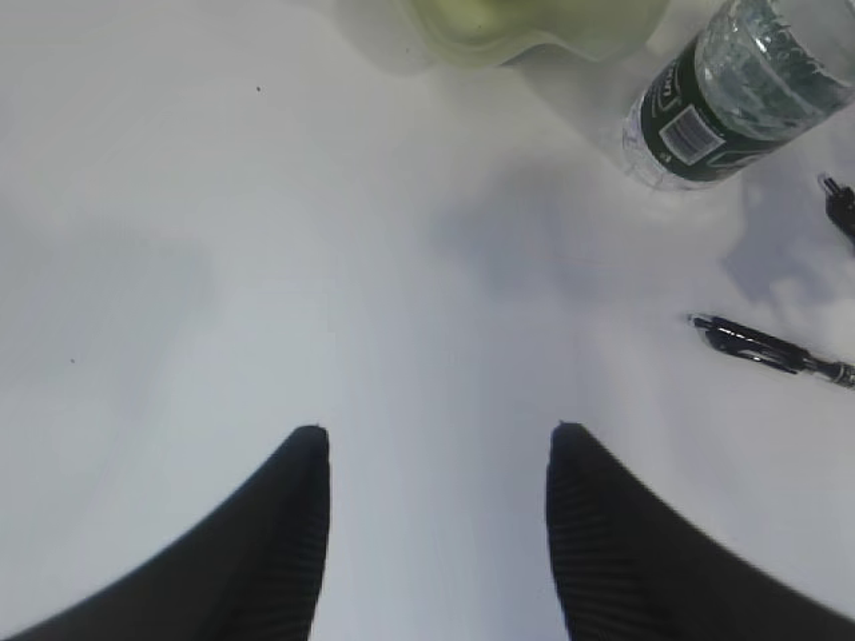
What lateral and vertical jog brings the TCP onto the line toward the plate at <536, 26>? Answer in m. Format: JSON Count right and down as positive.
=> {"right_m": 0.050, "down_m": -0.081}
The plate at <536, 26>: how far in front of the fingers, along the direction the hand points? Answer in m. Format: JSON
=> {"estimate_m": 0.251}
